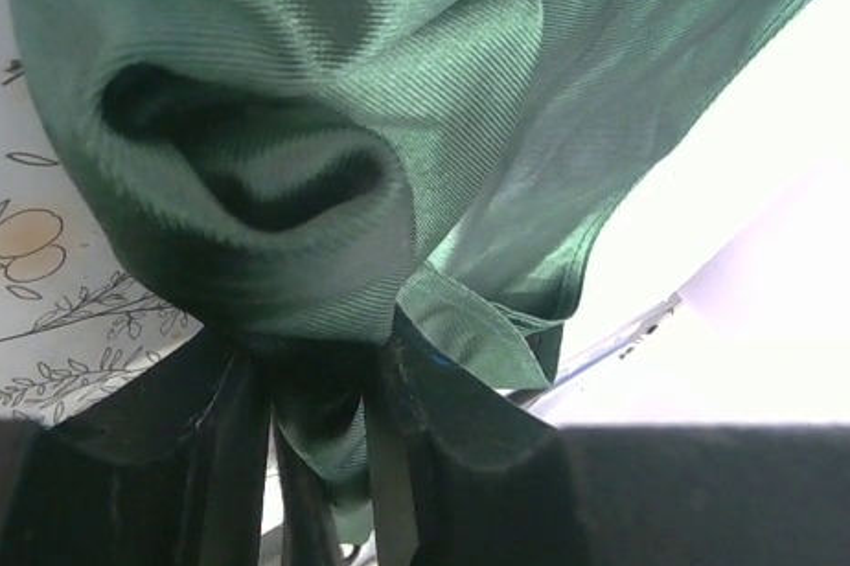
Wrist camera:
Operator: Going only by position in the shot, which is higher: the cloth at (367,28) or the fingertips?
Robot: In the shot, the cloth at (367,28) appears higher than the fingertips.
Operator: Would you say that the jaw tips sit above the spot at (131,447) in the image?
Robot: Yes.
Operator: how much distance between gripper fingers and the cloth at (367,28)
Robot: Close to 7 centimetres.
